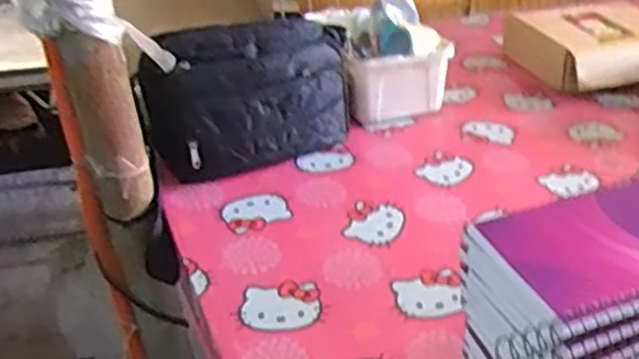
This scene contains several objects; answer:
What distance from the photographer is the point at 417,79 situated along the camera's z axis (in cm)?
100.3

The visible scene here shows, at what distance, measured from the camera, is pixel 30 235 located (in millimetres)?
2309

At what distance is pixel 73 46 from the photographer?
0.744 metres

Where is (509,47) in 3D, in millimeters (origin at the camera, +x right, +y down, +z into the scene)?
(359, -243, 1253)

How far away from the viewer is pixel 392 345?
2.049 ft

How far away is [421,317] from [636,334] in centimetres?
40.1

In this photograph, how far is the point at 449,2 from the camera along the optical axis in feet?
4.946

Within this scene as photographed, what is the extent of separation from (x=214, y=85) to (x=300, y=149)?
0.142 m

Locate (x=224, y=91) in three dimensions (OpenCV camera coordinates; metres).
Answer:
(-0.106, -0.101, 0.865)

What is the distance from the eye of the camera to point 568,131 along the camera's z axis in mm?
995

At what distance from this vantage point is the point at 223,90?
86.5cm

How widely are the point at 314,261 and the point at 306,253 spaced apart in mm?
21

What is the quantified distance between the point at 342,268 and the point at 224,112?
25.9 cm

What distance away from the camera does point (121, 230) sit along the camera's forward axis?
2.800 ft

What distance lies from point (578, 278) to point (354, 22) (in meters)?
0.941

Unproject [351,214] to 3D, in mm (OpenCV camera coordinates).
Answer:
(43, 44, 817)

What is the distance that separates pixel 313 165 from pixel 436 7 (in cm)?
72.0

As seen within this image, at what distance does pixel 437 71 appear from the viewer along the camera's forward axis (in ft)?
3.290
